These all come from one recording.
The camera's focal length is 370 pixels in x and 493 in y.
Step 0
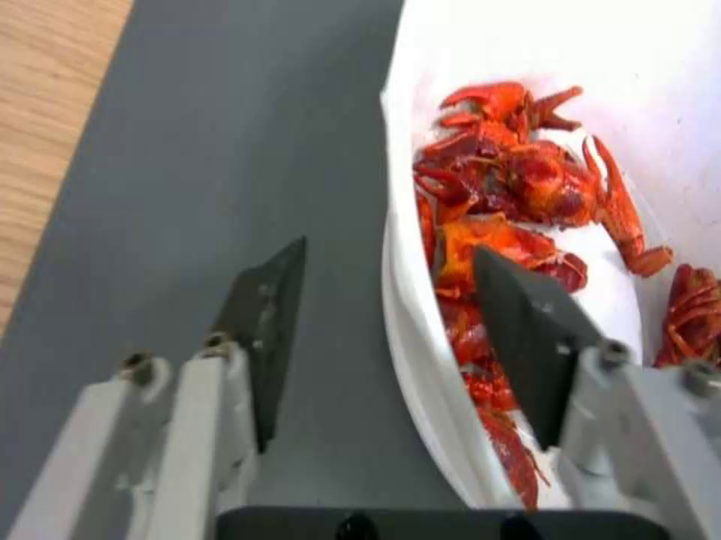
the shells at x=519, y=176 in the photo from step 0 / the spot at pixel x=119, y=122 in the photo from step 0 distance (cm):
20
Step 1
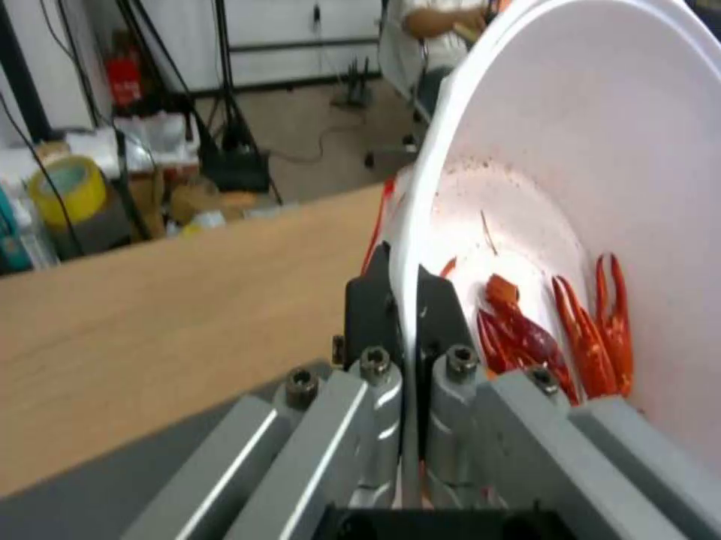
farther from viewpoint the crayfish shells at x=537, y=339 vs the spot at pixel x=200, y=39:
spot at pixel x=200, y=39
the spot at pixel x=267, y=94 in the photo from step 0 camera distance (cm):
21
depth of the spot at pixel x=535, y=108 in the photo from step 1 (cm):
20
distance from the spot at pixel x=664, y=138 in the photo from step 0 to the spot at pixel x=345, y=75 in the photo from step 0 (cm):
18
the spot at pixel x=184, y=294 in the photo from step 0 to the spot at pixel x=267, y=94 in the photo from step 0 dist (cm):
10
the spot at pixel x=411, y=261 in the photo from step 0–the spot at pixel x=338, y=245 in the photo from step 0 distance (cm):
10
